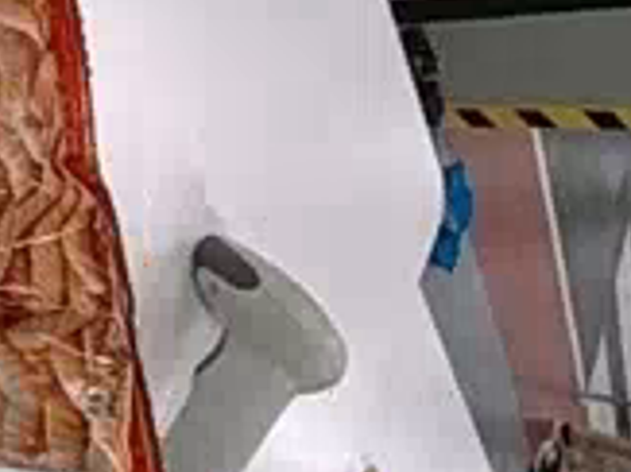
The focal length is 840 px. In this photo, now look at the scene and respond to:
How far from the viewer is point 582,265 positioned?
5.300 metres

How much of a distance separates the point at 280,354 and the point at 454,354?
296.4 centimetres

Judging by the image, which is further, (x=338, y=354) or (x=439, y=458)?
(x=439, y=458)

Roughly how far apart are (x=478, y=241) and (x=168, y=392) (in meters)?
3.119

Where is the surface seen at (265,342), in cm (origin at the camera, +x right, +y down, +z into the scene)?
(-2.5, 5.0, 39.8)

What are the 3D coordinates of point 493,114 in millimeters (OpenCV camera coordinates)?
(527, -376, 2727)

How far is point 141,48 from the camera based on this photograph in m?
0.380

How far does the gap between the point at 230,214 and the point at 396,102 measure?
0.228 m

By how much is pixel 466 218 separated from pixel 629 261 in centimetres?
418.2

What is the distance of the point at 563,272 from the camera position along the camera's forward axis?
4851 mm

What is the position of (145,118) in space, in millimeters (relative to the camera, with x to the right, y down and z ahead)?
(-81, -56, 388)

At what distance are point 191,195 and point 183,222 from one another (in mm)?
15

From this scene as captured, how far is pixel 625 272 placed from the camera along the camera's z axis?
6.556m

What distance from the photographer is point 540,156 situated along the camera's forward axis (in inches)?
165.18

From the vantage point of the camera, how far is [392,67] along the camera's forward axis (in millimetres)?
634

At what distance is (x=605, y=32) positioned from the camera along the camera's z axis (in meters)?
2.389

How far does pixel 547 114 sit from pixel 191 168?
2372 mm

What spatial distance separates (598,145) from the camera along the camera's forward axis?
5368mm

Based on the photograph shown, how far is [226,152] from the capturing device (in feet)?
1.481
